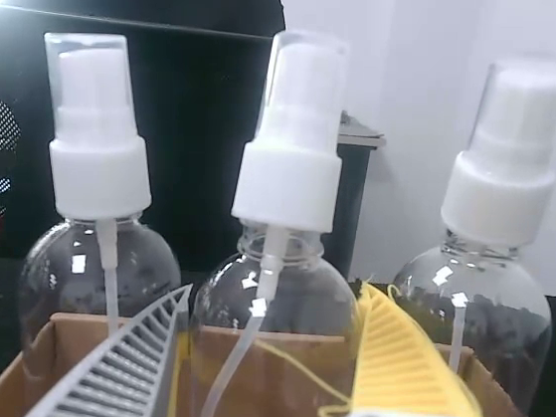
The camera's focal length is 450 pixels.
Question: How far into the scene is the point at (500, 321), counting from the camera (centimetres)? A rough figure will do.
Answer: 13 centimetres

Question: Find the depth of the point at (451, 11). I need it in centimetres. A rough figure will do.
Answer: 109 centimetres

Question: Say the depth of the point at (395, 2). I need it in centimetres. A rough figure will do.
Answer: 116 centimetres

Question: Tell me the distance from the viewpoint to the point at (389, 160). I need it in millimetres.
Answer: 1314 millimetres

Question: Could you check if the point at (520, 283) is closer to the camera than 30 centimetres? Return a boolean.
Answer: true

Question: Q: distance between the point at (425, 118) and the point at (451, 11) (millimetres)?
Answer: 261 millimetres

